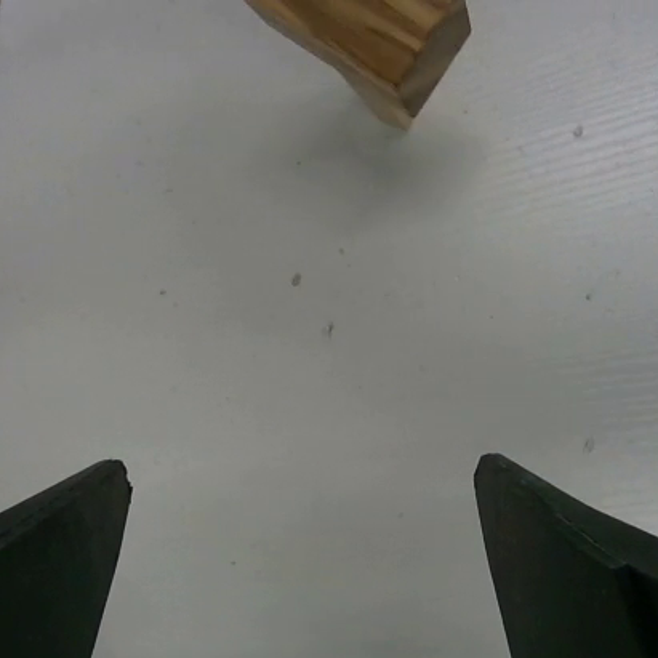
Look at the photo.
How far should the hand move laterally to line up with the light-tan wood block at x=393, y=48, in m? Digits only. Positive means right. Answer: 0.024
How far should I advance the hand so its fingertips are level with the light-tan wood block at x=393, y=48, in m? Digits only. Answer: 0.091
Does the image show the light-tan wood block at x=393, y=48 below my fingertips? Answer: no
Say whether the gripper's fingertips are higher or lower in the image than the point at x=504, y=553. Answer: higher
